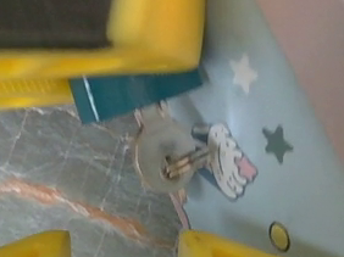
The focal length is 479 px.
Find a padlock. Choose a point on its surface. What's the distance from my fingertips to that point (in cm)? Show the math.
Where the fingertips would meet: pixel (126, 253), depth ≈ 9.3 cm
Padlock: pixel (159, 154), depth ≈ 10.5 cm
Forward = object depth - fingertip depth = 10.5 - 9.3 = 1.2 cm
Right of the fingertips ≈ 0.7 cm
Down from the fingertips ≈ -1.8 cm
Distance = √(forward² + right² + down²) = √(1.2² + 0.7² + (-1.8)²) = 2.3 cm
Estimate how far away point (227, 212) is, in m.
0.107
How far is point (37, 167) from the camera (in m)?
0.172
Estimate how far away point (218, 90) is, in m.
0.092
